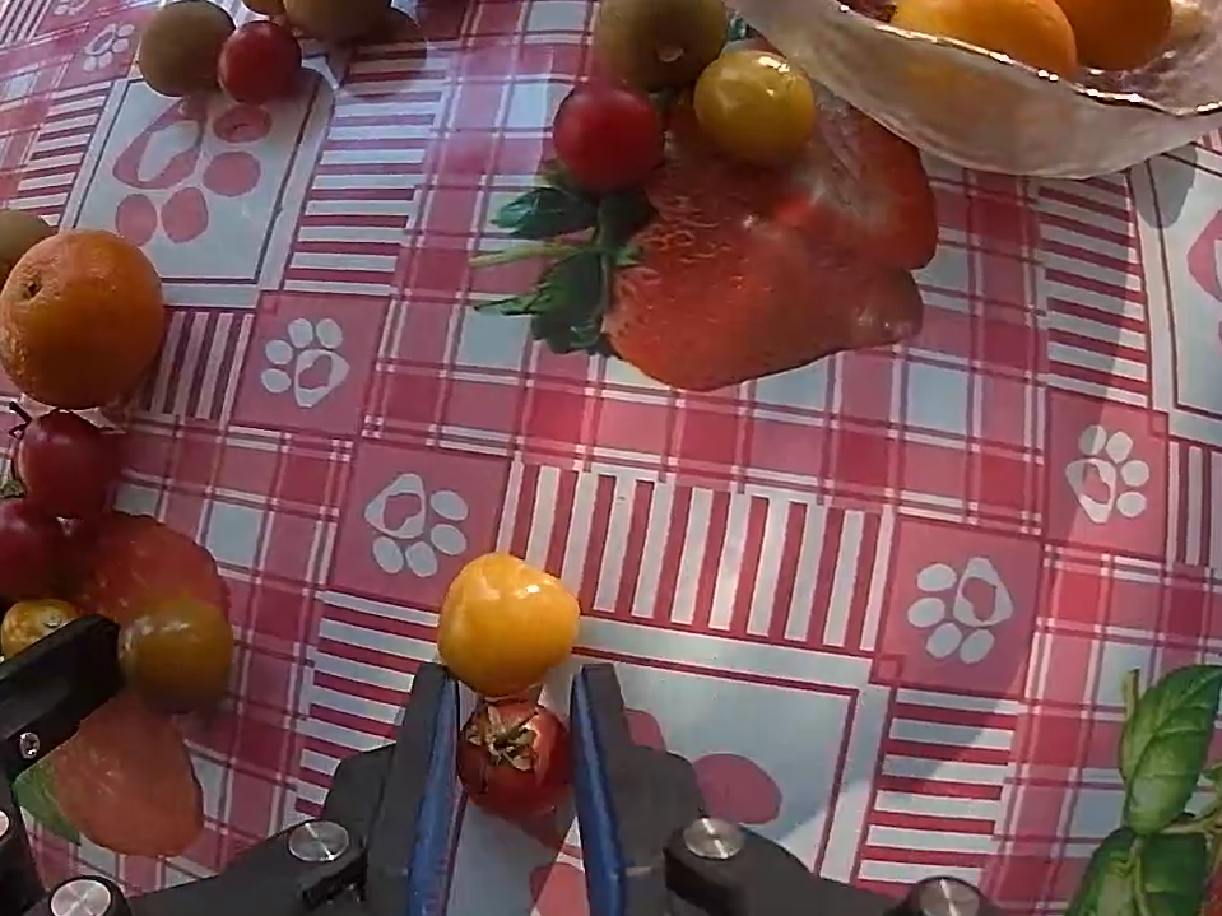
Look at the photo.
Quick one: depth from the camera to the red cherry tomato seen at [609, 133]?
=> 12.6 cm
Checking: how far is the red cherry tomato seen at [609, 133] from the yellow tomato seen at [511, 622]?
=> 8.5 cm
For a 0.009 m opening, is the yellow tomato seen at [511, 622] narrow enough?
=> No
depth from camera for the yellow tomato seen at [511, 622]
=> 11.6 cm
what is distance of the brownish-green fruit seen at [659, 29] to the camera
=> 12.4 cm
